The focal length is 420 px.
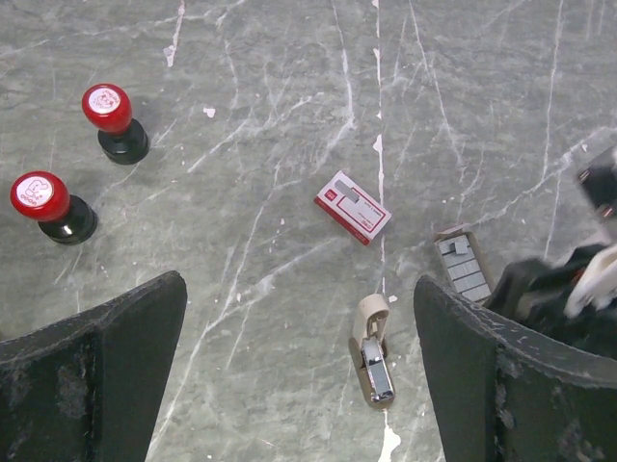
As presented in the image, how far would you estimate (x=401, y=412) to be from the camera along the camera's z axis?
369mm

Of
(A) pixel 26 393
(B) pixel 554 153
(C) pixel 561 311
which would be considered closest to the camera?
(A) pixel 26 393

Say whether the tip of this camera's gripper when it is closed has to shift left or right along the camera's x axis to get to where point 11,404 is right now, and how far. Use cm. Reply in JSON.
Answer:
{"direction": "left", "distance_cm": 4.2}

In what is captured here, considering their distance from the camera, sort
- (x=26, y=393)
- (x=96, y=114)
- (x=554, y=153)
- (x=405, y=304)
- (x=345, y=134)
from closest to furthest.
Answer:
(x=26, y=393)
(x=96, y=114)
(x=405, y=304)
(x=345, y=134)
(x=554, y=153)

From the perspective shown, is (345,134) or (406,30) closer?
(345,134)

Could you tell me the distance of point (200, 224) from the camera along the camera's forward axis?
389 mm

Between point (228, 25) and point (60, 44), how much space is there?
170mm

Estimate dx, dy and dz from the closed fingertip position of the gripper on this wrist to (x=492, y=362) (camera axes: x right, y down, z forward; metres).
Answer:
(0.041, 0.008, -0.067)

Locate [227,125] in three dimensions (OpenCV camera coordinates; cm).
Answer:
(-8.2, -10.7, 42.3)

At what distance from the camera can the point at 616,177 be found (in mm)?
167

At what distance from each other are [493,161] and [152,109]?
0.369 metres

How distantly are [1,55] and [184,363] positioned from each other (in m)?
0.346

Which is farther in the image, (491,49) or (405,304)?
(491,49)

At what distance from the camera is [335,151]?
435mm

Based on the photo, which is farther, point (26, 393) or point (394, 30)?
point (394, 30)

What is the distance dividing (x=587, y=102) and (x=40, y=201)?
0.603 meters

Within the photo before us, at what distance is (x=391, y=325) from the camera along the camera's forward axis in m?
0.391

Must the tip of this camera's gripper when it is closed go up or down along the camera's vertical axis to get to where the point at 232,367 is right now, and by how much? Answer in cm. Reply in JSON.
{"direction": "down", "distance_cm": 9.9}

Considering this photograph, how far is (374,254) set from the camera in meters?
0.409

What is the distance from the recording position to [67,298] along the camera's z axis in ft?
1.152

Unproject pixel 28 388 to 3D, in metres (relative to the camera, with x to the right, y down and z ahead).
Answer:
(-0.046, 0.026, 0.068)

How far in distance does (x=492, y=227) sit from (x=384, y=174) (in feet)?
0.424

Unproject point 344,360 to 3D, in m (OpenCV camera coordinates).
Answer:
(0.033, 0.117, 0.374)

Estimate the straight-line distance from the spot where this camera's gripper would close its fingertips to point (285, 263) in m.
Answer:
0.243

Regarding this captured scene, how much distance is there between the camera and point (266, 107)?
0.436 m

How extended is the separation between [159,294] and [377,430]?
11.91 inches

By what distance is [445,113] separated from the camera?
47.3 cm
